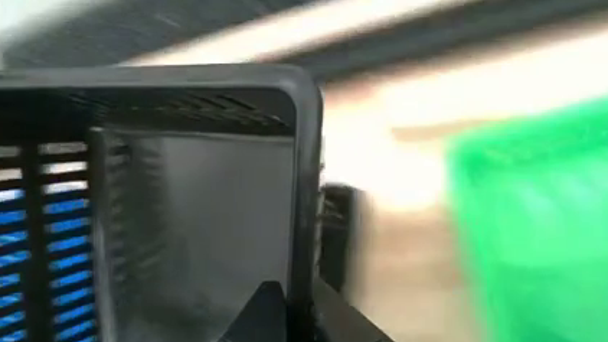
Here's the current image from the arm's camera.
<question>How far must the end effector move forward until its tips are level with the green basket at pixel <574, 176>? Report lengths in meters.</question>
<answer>Approx. 0.116 meters.</answer>
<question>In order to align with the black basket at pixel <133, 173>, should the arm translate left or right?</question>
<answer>For the black basket at pixel <133, 173>, it's left.</answer>
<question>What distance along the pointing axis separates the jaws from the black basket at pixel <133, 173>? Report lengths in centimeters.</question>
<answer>I'd say 5.0 centimeters.</answer>
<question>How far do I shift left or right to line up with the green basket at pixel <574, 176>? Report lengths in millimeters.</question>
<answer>Best guess: 148 millimeters right.</answer>
